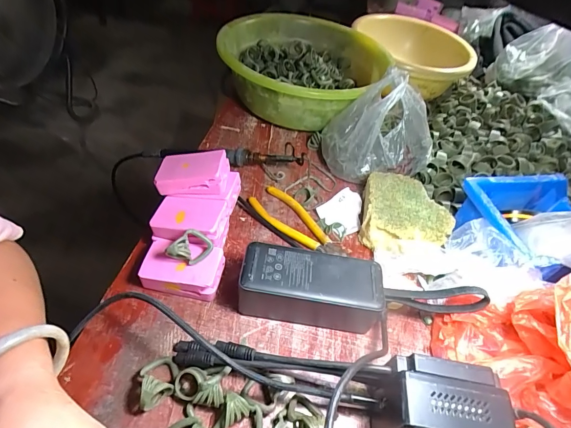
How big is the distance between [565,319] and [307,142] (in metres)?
0.385

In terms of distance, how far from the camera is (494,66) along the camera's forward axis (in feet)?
2.444

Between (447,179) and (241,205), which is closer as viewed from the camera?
(241,205)

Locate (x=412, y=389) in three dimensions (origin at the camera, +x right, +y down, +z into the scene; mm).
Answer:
(86, 120, 244)

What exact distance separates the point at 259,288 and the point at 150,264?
0.109 metres

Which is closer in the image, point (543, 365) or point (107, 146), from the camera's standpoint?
point (543, 365)

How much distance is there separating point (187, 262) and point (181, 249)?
0.017m

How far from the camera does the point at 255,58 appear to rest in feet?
1.774

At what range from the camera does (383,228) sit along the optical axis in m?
0.401

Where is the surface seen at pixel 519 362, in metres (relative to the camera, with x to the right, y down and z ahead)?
(0.195, 0.124, 0.298)

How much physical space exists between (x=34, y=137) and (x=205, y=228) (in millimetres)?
1721

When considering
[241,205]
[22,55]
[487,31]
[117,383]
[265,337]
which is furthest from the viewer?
[22,55]

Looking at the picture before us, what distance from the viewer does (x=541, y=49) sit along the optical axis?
2.239 ft

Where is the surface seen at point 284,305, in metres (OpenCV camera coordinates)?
(-0.001, 0.087, 0.341)

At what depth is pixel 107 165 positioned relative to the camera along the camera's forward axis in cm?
156.1

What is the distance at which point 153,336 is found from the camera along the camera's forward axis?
31.8 centimetres

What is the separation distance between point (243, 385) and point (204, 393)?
0.041m

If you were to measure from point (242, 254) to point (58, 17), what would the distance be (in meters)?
1.692

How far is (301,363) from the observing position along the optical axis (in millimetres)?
280

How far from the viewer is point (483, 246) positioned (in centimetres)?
36.8

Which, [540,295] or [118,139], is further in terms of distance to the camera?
[118,139]

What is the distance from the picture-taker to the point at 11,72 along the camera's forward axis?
62.24 inches

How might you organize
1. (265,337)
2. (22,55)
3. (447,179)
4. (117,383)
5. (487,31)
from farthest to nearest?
(22,55) → (487,31) → (447,179) → (265,337) → (117,383)
